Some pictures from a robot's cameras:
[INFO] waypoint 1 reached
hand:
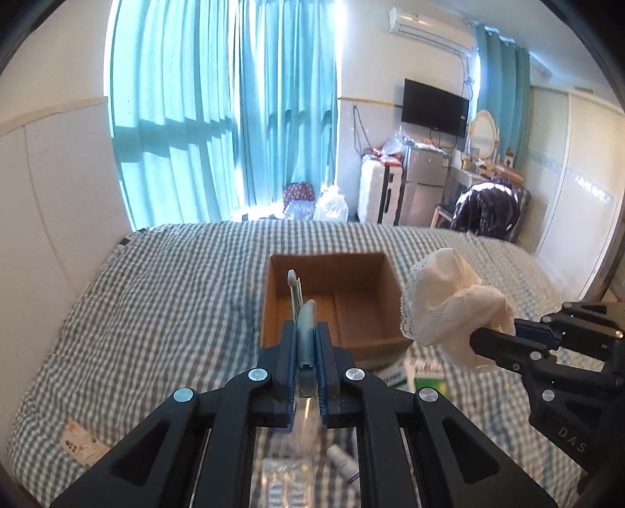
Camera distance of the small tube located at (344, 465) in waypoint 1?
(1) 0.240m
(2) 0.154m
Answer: 1
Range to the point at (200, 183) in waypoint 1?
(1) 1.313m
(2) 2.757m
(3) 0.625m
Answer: 1
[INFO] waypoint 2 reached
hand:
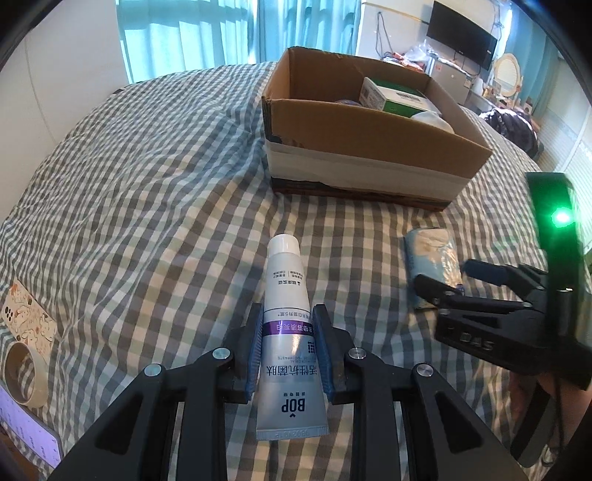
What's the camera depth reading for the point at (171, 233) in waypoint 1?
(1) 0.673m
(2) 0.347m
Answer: 1
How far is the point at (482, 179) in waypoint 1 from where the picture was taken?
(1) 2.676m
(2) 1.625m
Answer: 2
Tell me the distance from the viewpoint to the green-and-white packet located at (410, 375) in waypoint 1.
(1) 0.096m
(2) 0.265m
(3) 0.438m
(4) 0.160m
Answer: 2
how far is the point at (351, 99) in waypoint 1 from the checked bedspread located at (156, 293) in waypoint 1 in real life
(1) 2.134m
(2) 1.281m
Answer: 1
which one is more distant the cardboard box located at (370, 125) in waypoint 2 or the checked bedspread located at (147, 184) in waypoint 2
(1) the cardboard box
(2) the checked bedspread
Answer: 2
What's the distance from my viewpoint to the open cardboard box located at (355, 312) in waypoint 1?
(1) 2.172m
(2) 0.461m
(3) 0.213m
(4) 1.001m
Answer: 2
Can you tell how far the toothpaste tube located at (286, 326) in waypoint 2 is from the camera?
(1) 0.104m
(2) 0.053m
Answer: 1
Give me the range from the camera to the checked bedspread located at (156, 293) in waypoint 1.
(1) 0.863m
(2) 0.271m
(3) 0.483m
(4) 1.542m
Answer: 3
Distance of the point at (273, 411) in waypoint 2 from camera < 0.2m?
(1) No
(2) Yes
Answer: 2
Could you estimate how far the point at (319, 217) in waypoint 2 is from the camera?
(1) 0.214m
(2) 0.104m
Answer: 1
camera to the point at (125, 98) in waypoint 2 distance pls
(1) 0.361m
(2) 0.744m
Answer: 1
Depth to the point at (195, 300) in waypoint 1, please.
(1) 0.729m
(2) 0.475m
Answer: 2
